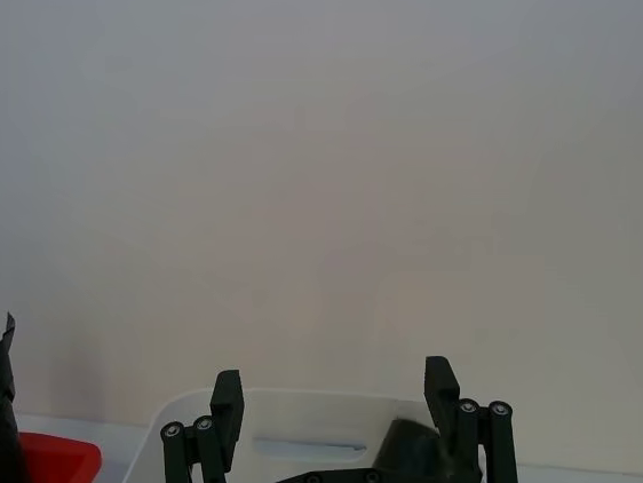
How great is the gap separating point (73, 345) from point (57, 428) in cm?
9.3

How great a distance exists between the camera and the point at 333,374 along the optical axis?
1.244 ft

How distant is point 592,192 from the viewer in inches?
11.97

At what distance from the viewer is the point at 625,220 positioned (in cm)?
31.0

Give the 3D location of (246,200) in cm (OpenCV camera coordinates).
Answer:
(-5.4, -2.9, 32.3)

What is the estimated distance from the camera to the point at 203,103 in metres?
0.30

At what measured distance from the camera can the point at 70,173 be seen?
1.058ft

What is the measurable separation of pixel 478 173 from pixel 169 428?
0.25 m

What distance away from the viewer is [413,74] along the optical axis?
28.1 centimetres

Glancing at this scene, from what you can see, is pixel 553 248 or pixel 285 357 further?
pixel 285 357

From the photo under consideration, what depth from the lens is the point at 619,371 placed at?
36.2 cm

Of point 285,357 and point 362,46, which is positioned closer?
point 362,46

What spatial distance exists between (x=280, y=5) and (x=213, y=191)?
0.428ft

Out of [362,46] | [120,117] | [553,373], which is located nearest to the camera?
[362,46]

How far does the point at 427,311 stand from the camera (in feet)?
1.15

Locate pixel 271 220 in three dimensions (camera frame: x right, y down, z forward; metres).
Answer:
(-0.036, -0.015, 0.328)

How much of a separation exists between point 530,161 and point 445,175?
56mm

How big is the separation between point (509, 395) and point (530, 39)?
0.28 meters

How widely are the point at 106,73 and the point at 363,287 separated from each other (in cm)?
23.2

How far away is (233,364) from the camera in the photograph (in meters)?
0.38

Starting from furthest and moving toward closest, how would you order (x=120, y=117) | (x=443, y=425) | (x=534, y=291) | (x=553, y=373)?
(x=553, y=373) > (x=534, y=291) > (x=120, y=117) > (x=443, y=425)

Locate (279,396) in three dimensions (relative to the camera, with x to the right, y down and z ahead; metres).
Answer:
(-0.028, 0.105, 0.307)

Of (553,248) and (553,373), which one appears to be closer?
(553,248)
